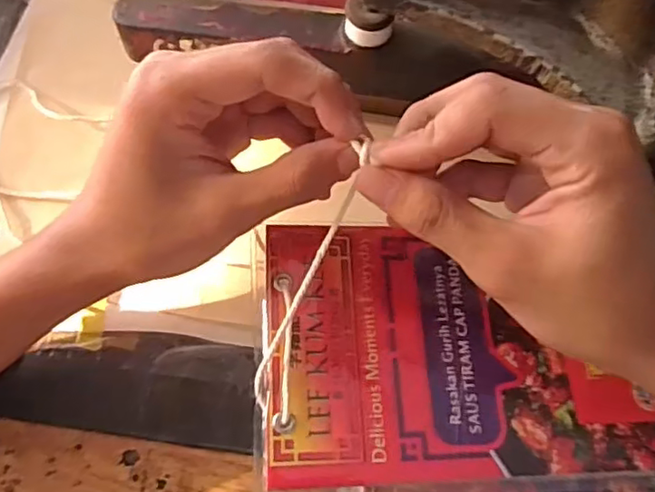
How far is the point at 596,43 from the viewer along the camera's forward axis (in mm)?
249

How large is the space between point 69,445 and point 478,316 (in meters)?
0.20

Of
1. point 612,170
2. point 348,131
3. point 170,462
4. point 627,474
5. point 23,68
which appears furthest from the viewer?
point 23,68

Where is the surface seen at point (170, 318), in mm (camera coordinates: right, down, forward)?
(-79, 36, 304)

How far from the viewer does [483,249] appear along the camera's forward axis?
0.20 m

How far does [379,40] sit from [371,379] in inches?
6.29

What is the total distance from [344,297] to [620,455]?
0.12 meters

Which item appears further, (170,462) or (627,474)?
(170,462)

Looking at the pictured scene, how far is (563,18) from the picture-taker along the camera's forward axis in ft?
0.83

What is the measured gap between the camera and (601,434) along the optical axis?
240mm

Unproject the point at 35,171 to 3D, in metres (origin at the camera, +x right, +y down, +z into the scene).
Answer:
(-0.160, -0.041, 0.332)

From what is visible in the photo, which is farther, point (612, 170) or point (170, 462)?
point (170, 462)

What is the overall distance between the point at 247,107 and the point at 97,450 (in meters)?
0.17

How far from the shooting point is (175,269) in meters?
0.24

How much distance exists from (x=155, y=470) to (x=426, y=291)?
0.15 metres

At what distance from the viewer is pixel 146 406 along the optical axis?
0.28 metres

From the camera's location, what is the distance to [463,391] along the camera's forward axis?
24.2 centimetres

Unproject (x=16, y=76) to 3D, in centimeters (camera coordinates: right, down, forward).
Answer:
(-18.2, -9.9, 35.4)

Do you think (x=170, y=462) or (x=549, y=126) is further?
(x=170, y=462)

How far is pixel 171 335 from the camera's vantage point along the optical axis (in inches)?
11.98

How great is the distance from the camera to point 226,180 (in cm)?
21.7

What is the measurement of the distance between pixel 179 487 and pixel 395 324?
0.423ft

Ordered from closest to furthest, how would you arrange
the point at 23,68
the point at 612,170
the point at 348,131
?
the point at 612,170, the point at 348,131, the point at 23,68
